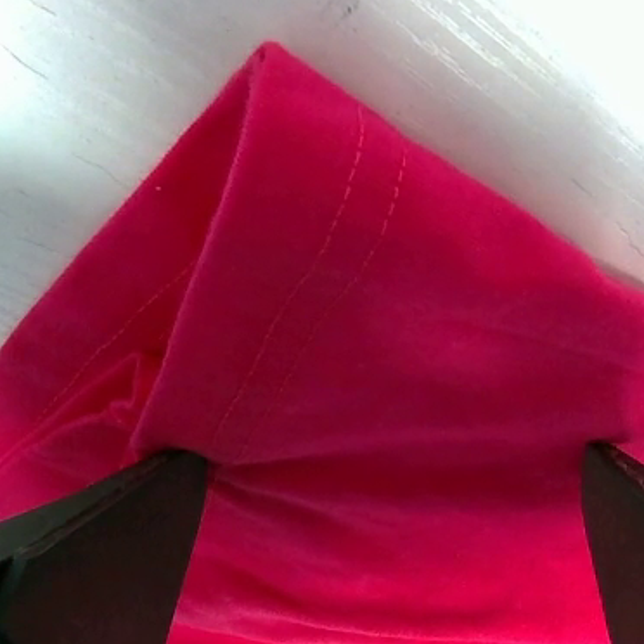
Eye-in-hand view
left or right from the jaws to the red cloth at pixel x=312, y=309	left
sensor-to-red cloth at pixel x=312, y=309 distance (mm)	117
